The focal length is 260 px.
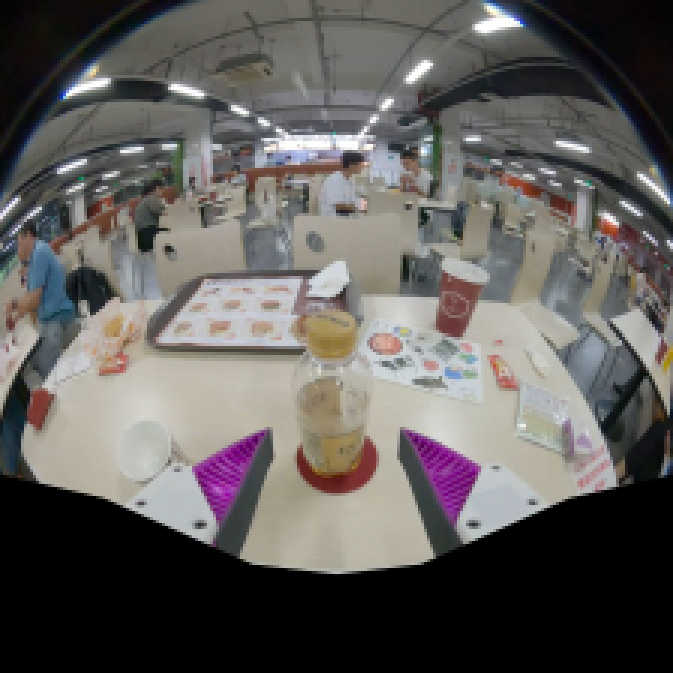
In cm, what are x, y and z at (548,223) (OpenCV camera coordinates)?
(302.7, -160.2, 254.7)

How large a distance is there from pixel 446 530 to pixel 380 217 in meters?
0.81

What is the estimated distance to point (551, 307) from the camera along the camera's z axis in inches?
85.95

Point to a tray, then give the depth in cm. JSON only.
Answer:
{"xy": [235, 310], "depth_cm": 50.6}

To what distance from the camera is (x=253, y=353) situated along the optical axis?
1.365ft

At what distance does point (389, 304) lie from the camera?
0.55 m

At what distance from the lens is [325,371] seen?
0.17 metres

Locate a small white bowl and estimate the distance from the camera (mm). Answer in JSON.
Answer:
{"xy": [142, 449], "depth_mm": 215}

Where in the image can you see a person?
[40, 292]

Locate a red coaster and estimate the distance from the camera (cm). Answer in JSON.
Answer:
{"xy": [338, 485], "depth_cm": 24.6}

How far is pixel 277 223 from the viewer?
2482 millimetres

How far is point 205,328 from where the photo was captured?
45.8 centimetres

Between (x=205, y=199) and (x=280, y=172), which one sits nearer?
(x=205, y=199)

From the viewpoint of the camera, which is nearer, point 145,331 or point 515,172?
point 145,331

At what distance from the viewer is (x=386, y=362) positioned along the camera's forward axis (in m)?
0.40

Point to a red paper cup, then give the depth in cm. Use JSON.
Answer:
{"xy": [458, 295], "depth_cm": 40.7}

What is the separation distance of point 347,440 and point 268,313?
35.6 centimetres

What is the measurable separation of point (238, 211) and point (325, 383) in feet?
11.96

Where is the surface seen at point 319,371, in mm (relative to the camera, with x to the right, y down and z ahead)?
(-12, 23, 168)

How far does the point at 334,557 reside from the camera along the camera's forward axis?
17.9cm

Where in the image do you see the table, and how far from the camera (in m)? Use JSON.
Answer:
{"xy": [226, 398], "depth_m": 0.337}

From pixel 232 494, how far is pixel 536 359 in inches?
20.88
